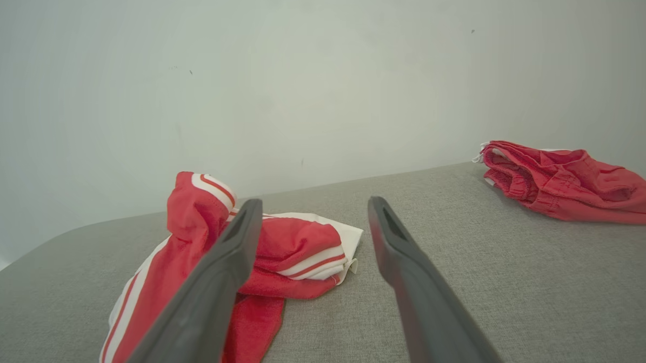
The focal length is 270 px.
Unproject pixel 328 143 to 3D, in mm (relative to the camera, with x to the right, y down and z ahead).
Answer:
(13, -89, 625)

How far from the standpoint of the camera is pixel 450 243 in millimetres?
268

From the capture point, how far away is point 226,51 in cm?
57.4

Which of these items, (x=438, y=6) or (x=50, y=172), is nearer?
(x=438, y=6)

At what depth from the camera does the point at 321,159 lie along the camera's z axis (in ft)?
2.096

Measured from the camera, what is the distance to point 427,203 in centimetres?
34.7

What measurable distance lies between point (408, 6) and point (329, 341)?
22.72 inches

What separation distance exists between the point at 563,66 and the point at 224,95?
27.74 inches

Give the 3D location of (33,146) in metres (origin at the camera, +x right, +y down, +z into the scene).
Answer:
(-0.780, -0.095, 0.693)

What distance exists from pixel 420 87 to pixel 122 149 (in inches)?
28.69

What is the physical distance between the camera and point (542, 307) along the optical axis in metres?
0.190

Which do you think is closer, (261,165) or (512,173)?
(512,173)

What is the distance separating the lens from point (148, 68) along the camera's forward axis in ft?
1.969

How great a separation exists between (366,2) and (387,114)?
8.41 inches

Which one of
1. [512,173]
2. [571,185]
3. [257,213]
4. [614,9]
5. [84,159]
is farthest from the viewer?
[84,159]

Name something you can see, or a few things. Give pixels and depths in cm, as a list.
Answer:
- counter (519, 280): 21.6 cm
- garment (297, 248): 22.6 cm

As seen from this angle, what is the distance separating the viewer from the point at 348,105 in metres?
0.591

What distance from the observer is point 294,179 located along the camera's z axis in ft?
2.176
